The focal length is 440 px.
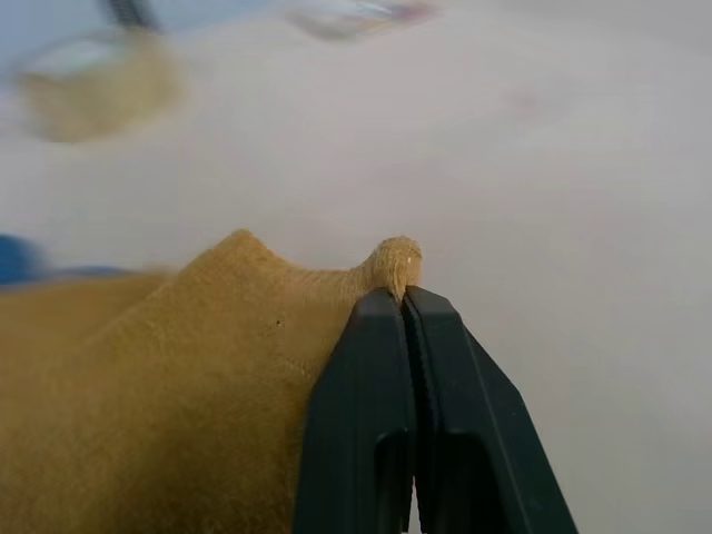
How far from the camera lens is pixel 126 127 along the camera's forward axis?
1.054 ft

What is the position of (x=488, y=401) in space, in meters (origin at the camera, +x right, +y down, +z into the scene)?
(0.019, 0.019, 0.063)

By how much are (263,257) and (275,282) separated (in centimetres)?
1.2

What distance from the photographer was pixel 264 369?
0.327 ft

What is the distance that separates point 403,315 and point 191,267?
7.4 centimetres

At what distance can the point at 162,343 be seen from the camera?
114mm

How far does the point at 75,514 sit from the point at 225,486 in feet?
0.11

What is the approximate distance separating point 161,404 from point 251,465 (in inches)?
1.21

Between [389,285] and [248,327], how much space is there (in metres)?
0.04

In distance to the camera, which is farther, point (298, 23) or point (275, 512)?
point (298, 23)

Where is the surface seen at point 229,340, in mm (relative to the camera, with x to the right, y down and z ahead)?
(-32, 18, 110)

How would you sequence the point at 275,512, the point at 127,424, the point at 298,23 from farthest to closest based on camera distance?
the point at 298,23 → the point at 127,424 → the point at 275,512

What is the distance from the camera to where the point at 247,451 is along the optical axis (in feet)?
0.28

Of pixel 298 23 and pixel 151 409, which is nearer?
pixel 151 409

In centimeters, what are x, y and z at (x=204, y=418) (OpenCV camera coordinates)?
(-3.3, 3.2, 9.4)

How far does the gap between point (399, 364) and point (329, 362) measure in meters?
0.01

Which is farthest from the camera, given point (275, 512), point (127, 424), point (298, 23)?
point (298, 23)

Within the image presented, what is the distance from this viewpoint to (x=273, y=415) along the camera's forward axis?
0.291 ft

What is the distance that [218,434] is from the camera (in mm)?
90

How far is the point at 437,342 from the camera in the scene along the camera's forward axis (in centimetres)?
7.2

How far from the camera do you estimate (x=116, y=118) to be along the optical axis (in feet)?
1.04

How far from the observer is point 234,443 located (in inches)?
3.43
